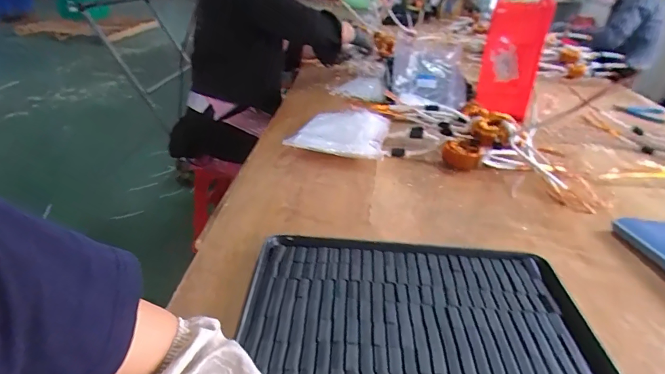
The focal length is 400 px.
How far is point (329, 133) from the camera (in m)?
0.900
